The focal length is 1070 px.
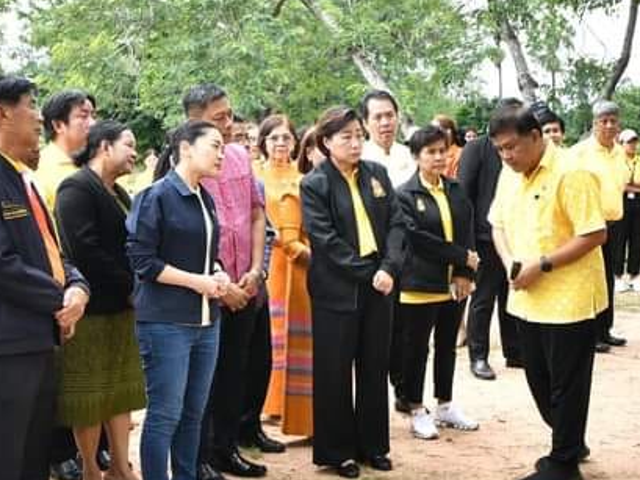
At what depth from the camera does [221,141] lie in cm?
481

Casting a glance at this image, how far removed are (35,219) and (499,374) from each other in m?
4.74

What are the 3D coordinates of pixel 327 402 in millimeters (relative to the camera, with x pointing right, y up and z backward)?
(49, -848, -5626)

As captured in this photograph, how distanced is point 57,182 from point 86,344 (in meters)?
0.88

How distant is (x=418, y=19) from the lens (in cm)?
1861

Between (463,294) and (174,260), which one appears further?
(463,294)

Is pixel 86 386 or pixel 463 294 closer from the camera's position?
pixel 86 386

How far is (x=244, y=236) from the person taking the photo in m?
5.63

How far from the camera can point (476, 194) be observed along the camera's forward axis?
717 centimetres

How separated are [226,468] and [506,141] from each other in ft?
7.36

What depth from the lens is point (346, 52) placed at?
18172 millimetres

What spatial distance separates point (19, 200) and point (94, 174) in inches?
33.9

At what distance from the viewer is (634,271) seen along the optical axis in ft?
38.2

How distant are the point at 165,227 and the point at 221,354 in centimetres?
107

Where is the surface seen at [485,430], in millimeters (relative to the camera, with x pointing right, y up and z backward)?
(1015, -1162, -6468)

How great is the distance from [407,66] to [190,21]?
4097 millimetres

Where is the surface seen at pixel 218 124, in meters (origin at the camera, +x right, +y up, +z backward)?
(-0.51, 0.59, -5.51)

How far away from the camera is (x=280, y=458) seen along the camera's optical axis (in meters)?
6.02

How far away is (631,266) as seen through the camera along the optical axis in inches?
455

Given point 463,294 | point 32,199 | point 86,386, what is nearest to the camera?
point 32,199

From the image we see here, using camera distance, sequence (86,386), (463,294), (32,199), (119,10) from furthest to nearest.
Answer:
(119,10) → (463,294) → (86,386) → (32,199)

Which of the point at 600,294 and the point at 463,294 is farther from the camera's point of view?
the point at 463,294

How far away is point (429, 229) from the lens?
594cm
